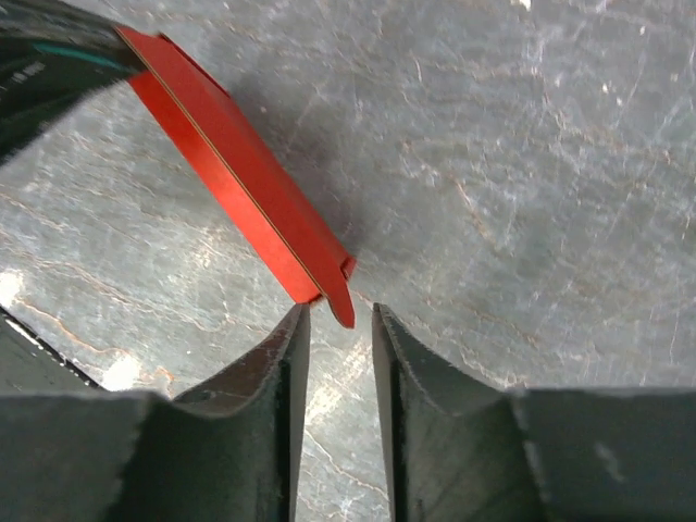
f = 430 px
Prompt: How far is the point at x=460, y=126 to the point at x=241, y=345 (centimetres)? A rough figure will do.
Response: Around 19 centimetres.

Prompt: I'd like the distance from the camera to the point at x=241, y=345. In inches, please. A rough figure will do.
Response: Around 11 inches.

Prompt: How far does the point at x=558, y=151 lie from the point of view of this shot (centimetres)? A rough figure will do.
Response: Around 24 centimetres.

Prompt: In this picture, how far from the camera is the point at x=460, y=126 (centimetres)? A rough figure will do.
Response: Around 24 centimetres.

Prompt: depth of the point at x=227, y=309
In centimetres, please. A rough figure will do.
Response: Around 27 centimetres.

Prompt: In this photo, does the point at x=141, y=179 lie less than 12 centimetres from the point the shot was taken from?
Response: No.

